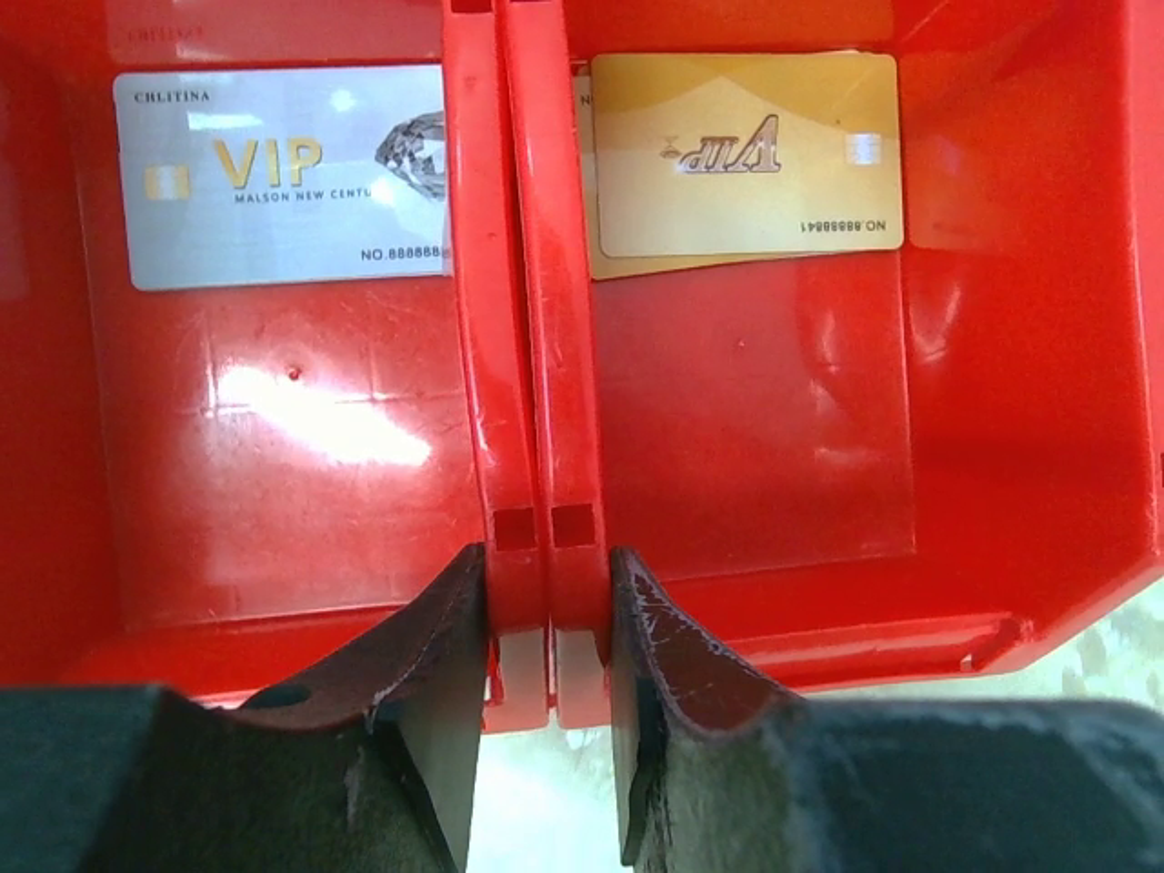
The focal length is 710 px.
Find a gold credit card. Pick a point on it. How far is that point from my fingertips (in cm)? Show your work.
Where the fingertips would meet: at (551, 561), depth ≈ 14.8 cm
Gold credit card: at (753, 155), depth ≈ 19.1 cm
Forward = object depth - fingertip depth = 19.1 - 14.8 = 4.3 cm
Right of the fingertips ≈ 5.2 cm
Down from the fingertips ≈ -10.3 cm
Straight-line distance = √(forward² + right² + down²) = √(4.3² + 5.2² + (-10.3)²) = 12.3 cm
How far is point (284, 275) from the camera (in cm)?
18.1
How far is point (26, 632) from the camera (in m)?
0.156
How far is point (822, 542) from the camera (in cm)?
20.2
